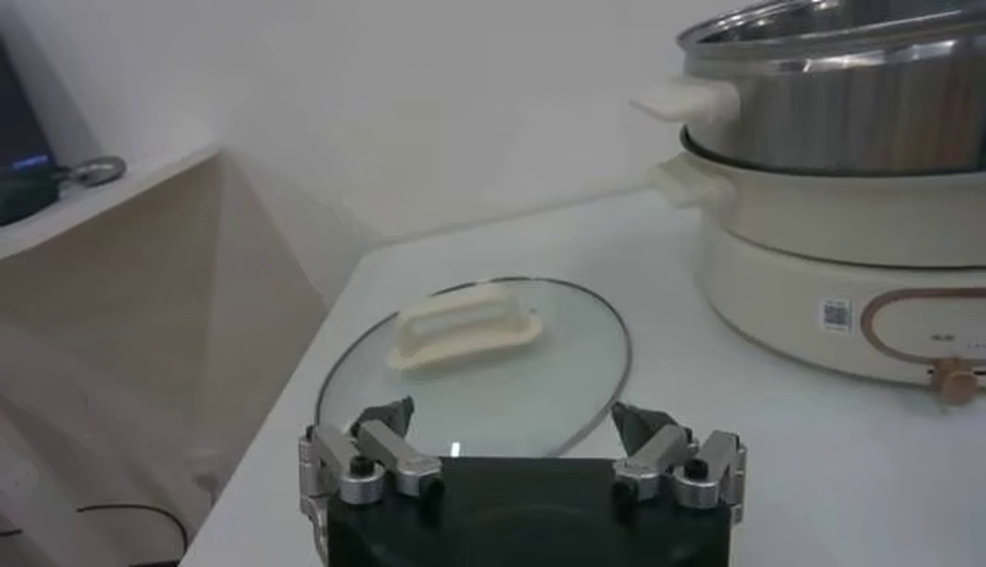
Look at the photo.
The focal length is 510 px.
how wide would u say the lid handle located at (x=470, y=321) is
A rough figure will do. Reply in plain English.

56 millimeters

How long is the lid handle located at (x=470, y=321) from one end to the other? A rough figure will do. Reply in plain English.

That's around 115 millimeters.

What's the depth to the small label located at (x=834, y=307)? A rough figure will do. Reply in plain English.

I'd say 314 millimeters.

